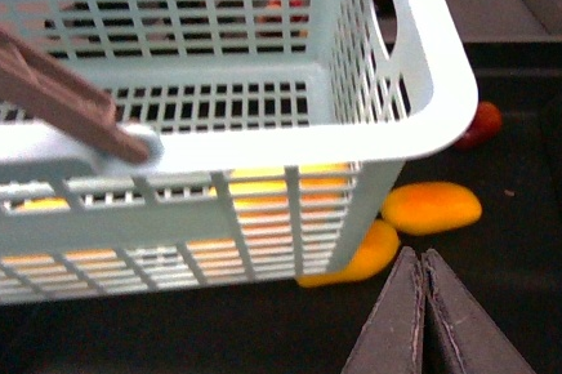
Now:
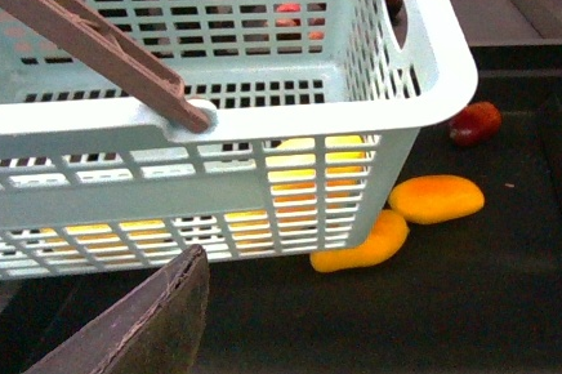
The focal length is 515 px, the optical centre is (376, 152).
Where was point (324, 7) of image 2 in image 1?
[307, 3]
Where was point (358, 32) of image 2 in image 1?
[344, 33]
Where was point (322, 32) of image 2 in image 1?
[306, 31]
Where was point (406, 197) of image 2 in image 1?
[398, 206]
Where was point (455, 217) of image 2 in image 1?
[450, 228]
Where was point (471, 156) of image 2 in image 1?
[469, 160]
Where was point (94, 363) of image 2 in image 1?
on the gripper
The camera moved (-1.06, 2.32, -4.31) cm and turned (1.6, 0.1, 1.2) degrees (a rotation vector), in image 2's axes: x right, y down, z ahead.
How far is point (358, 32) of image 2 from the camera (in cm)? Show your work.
In image 1: (344, 33)
Lens distortion: small
Without the rotation = (344, 33) rotated by (-1.6, -0.1, -1.2) degrees = (341, 49)
Shift in x = 341 − 358 = -17 px
Pixels from centre = 341 − 376 = -35 px
Depth = (focal length × move right − pixels from centre × move ahead) / shift = (515 × (-1.06) − (-35) × (-4.31)) / (-17) = (-545.9 − 150.85) / (-17) = -696.75 / (-17) = 41.0 cm
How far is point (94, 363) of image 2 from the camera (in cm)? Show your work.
In image 1: it moves with the camera, so can't triangulate
Depth ≈ 6.7 cm
